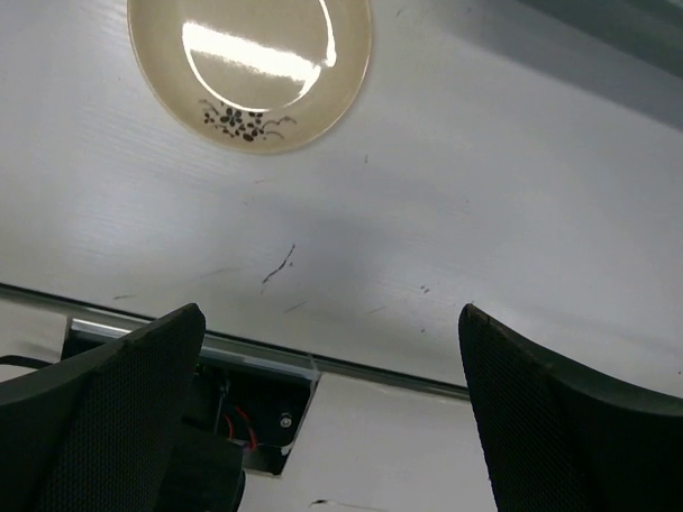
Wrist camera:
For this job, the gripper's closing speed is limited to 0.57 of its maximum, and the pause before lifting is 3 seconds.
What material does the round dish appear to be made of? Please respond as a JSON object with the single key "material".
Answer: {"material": "ceramic"}
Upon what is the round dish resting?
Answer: The round dish is resting on a white, scuffed flat surface.
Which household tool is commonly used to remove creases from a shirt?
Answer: A clothes iron.
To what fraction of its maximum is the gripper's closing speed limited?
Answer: The closing speed is limited to 0.57 of its maximum.
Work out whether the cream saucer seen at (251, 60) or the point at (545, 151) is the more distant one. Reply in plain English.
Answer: the point at (545, 151)
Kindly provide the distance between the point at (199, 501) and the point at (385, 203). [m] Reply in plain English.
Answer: Roughly 0.233 meters.
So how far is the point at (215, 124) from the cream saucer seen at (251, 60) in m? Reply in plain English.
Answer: About 0.049 meters.
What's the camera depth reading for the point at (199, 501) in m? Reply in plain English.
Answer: Maybe 0.243 meters.
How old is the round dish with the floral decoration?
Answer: The age of the dish cannot be determined from the photo.
